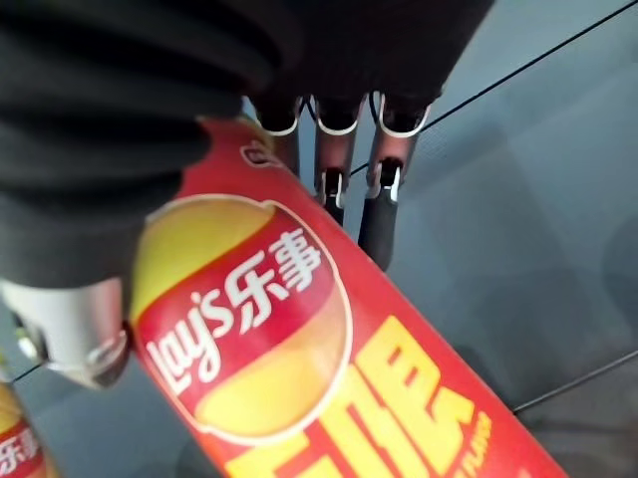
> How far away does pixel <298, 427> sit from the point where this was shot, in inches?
2.6 inches
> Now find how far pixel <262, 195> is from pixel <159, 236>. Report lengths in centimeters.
2.7 centimeters
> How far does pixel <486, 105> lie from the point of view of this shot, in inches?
10.7 inches
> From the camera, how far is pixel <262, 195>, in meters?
0.081 meters
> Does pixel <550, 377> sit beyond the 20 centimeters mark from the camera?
Yes
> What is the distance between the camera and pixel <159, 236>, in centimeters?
7.4 centimeters
